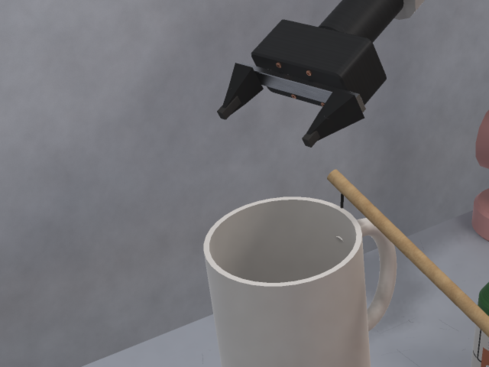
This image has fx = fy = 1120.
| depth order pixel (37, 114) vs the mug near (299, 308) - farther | Pixel (37, 114). |
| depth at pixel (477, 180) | 1654 millimetres. |
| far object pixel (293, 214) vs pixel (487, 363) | Pixel (487, 363). |
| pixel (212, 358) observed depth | 1083 millimetres. |
